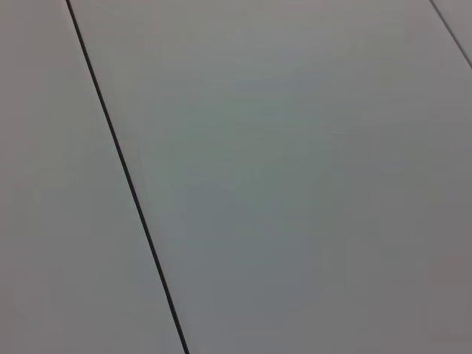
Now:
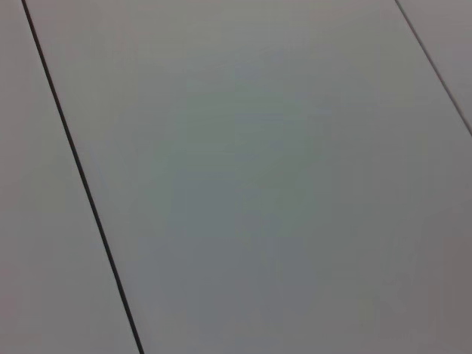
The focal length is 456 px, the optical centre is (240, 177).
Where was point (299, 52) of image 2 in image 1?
[343, 66]
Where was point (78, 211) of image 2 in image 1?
[130, 225]
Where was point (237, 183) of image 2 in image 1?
[283, 198]
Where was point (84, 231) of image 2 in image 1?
[135, 245]
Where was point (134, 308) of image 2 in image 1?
[184, 322]
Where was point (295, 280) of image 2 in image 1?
[344, 296]
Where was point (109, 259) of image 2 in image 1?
[159, 272]
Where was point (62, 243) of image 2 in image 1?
[114, 256]
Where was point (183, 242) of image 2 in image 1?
[231, 257]
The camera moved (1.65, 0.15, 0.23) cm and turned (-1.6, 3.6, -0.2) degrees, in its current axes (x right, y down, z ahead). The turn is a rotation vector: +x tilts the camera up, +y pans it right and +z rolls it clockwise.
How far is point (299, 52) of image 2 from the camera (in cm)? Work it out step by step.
Same point in image 1: (343, 66)
Lens distortion: small
Without the rotation = (343, 66) rotated by (1.6, -3.6, 0.2) degrees = (314, 54)
Shift in x = 314 - 299 = 15 px
Pixels from centre = 314 - 240 = 74 px
Depth = (focal length * move right - pixels from centre * move ahead) / shift = (456 * 1.65 - 74 * 0.23) / 15 = (752.4 - 17.02) / 15 = 735.38 / 15 = 49.0 cm
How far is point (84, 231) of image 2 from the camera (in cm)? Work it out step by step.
Same point in image 1: (135, 245)
Lens distortion: small
Without the rotation = (135, 245) rotated by (1.6, -3.6, 0.2) degrees = (105, 233)
Shift in x = 105 - 84 = 21 px
Pixels from centre = 105 - 240 = -135 px
Depth = (focal length * move right - pixels from centre * move ahead) / shift = (456 * 1.65 - (-135) * 0.23) / 21 = (752.4 - (-31.05)) / 21 = 783.45 / 21 = 37.3 cm
